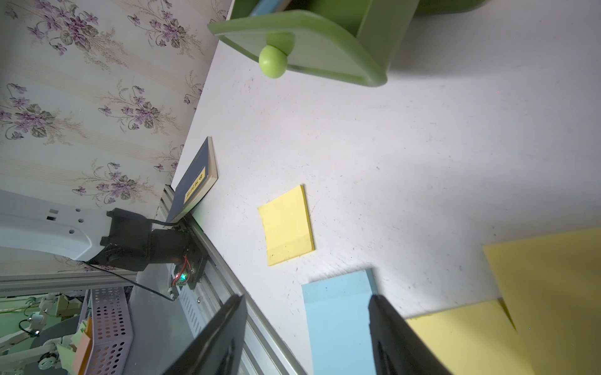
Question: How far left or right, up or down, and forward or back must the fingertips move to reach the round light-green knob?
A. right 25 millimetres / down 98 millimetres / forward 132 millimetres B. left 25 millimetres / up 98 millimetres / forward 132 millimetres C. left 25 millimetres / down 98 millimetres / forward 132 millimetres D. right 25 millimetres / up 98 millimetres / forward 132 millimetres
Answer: B

